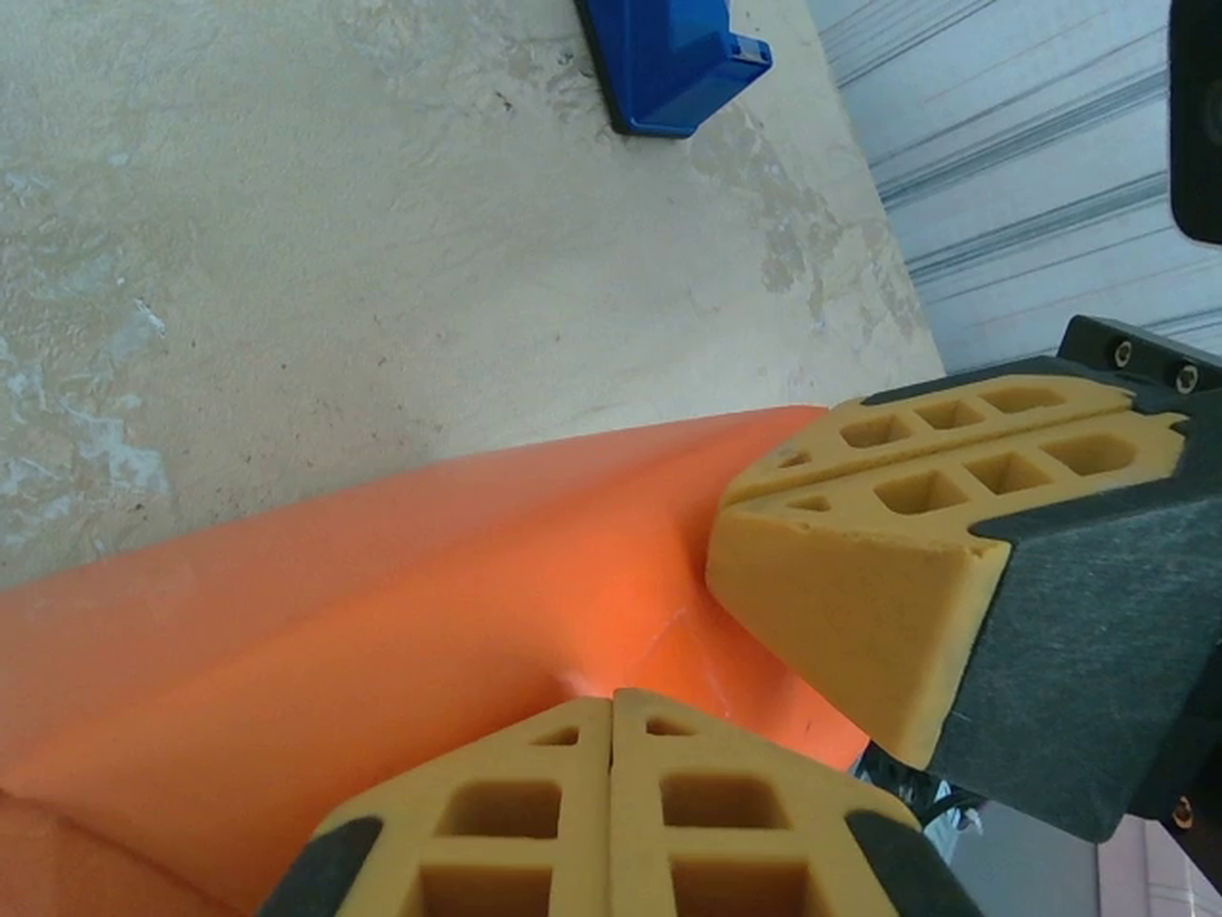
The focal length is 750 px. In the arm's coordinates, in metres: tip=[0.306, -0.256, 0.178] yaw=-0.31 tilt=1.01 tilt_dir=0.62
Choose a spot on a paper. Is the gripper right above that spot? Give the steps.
Paper: pixel (382, 631)
Spot straight below the gripper: (206, 695)
Offset right in the image ~ -0.029 m, ignoring height (the point only appears right of the landing spot because of the viewpoint)
Offset up in the image ~ 0.011 m
Image right, in the arm's axes = (cos(yaw), sin(yaw)) = (cos(-0.31), sin(-0.31)) = (0.952, -0.305)
Image up, in the arm's axes = (-sin(yaw), cos(yaw)) = (0.305, 0.952)
Move = offset right * image right + offset up * image up = -0.029 * (0.952, -0.305) + 0.011 * (0.305, 0.952) = (-0.024, 0.019) m
Target = tip + move = (0.306, -0.256) + (-0.024, 0.019) = (0.282, -0.237) m
Distance to move = sqrt((-0.024)**2 + 0.019**2) = 0.031 m
Lined up (within 0.02 m)? 0.031 >= 0.02, so no
